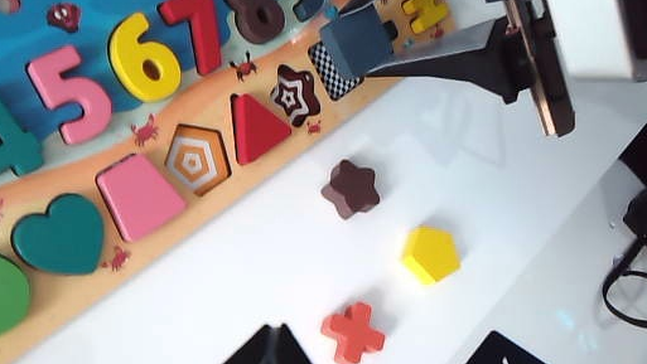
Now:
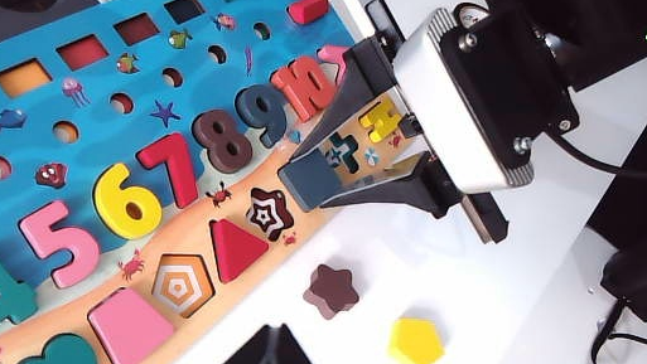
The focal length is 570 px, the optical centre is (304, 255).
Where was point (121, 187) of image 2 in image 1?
[139, 40]
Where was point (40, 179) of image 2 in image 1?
[52, 19]
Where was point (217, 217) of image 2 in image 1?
[240, 91]
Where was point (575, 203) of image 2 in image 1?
[617, 128]
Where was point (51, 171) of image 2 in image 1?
[63, 12]
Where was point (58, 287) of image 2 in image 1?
[66, 143]
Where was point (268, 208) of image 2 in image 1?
[294, 90]
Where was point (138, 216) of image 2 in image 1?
[155, 76]
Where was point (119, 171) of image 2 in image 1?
[138, 23]
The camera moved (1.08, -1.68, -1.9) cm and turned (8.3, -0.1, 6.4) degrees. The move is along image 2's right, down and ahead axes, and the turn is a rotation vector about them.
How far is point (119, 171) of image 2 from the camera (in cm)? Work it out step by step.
Same point in image 1: (138, 23)
Lens distortion: small
Without the rotation = (138, 23) rotated by (-8.3, 0.1, -6.4) degrees = (127, 133)
Disparity in y = 133 − 171 = -38 px
Pixels from centre = 133 − 255 = -122 px
Depth = (focal length × move down − pixels from centre × move ahead) ÷ disparity = (570 × (-1.68) − (-122) × (-1.9)) ÷ (-38) = (-957.6 − 231.8) ÷ (-38) = -1189.4 ÷ (-38) = 31.3 cm
